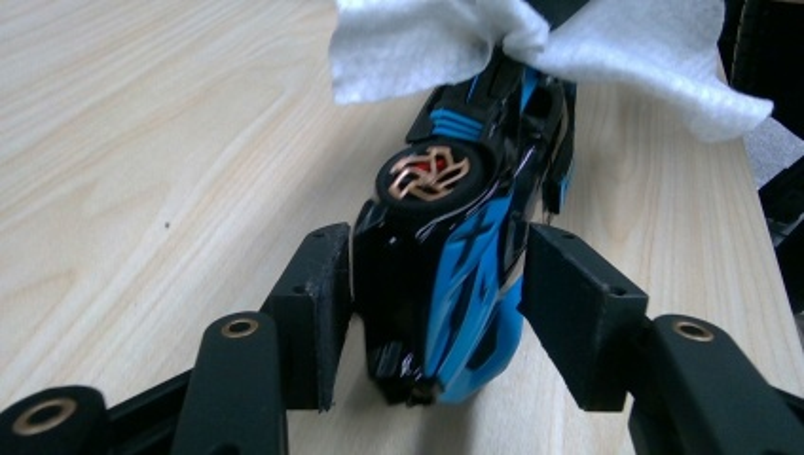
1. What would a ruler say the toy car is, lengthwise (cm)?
8.4
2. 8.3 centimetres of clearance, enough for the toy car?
yes
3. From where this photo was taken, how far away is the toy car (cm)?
9.2
